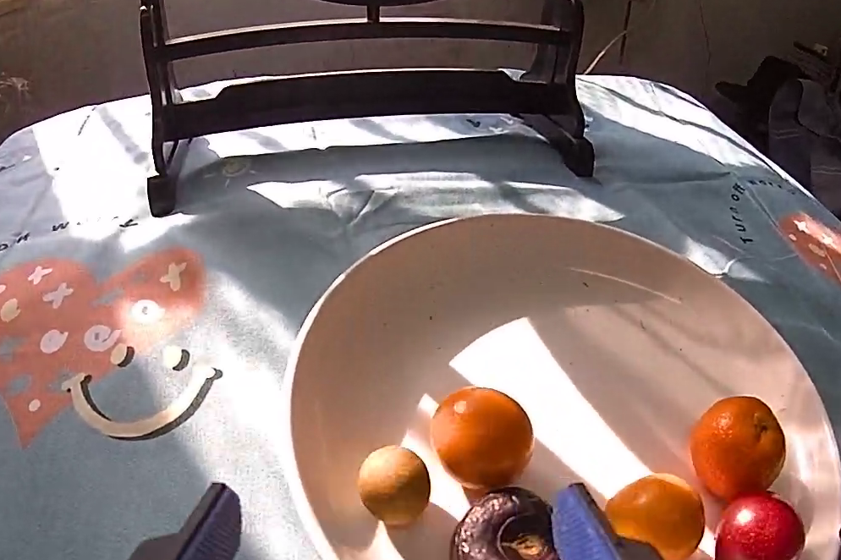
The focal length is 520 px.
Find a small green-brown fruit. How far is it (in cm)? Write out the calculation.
Position in the image: (393, 483)
Opposite edges: (366, 458), (423, 511)
Size in the image = √((423 − 366)² + (511 − 458)²) = 78 px
Actual size ≈ 2.7 cm
Distance = focal length × actual size / size in the image = 520 × 2.7 / 78 = 18.0 cm
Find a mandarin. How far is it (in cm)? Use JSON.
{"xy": [736, 447], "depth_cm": 17.7}
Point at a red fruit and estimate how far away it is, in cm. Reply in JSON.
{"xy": [759, 538], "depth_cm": 14.9}
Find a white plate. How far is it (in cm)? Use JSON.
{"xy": [564, 256], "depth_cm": 28.5}
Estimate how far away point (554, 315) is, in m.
0.270
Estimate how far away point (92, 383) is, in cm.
22.7
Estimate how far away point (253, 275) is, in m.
0.284
